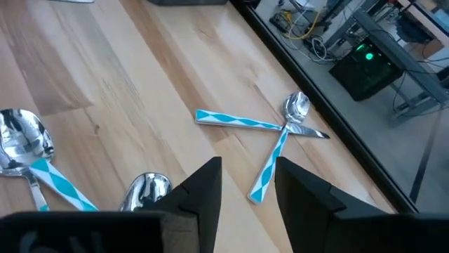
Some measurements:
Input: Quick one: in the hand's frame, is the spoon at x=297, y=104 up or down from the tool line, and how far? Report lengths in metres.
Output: Down 0.033 m.
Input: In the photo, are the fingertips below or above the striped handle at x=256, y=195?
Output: Above.
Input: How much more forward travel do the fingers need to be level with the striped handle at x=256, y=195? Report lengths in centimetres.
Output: Around 10.0 cm.
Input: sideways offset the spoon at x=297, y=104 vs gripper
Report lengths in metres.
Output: Right 0.093 m.
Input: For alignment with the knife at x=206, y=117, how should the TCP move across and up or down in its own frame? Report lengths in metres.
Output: Left 0.035 m; down 0.025 m.
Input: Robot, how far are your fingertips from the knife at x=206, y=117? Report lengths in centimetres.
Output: Around 15.7 cm.
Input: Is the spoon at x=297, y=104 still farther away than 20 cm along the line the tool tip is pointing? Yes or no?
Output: Yes.
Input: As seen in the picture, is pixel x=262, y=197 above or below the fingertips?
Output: Below.
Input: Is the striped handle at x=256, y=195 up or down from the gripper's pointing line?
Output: Down.
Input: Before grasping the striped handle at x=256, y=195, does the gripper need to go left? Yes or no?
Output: No.
